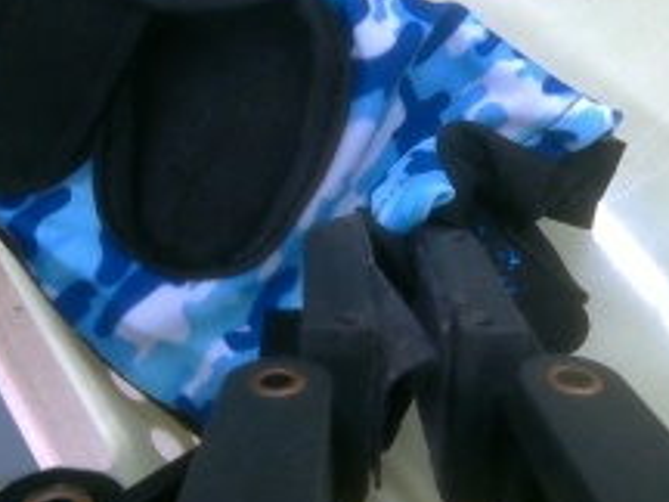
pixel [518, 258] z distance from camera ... 10.1 centimetres
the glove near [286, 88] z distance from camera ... 9.6 centimetres
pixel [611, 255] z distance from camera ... 14.7 centimetres
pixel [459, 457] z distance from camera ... 7.7 centimetres
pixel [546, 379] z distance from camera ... 6.8 centimetres
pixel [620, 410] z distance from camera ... 6.4 centimetres
